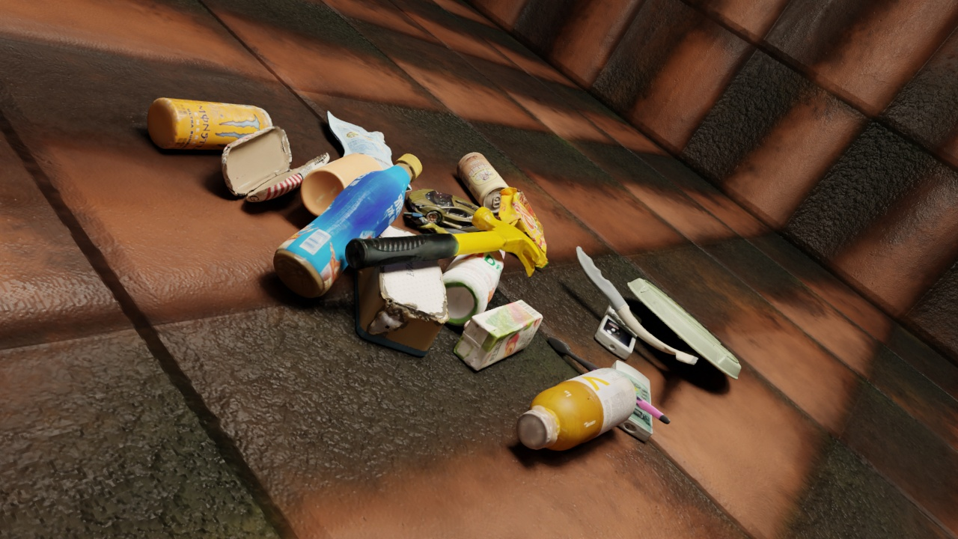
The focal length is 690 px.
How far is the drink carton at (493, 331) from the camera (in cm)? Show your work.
Endpoints: (455, 353), (540, 313)
Actual size ≈ 11.2 cm
Size in the image = √((540 - 455)² + (353 - 313)²) = 94 px
Depth = focal length × actual size / size in the image = 690 × 11.2 / 94 = 82.2 cm
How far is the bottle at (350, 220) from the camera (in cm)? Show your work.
Endpoints: (415, 156), (286, 286)
Actual size ≈ 20.1 cm
Size in the image = √((415 - 286)² + (286 - 156)²) = 183 px
Depth = focal length × actual size / size in the image = 690 × 20.1 / 183 = 75.8 cm
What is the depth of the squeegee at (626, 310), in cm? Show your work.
Endpoints: (576, 252), (694, 364)
Actual size ≈ 24.7 cm
Size in the image = √((694 - 576)² + (364 - 252)²) = 163 px
Depth = focal length × actual size / size in the image = 690 × 24.7 / 163 = 104.6 cm
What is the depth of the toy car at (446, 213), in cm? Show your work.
Endpoints: (405, 203), (479, 207)
Actual size ≈ 11.5 cm
Size in the image = √((479 - 405)² + (207 - 203)²) = 74 px
Depth = focal length × actual size / size in the image = 690 × 11.5 / 74 = 107.2 cm
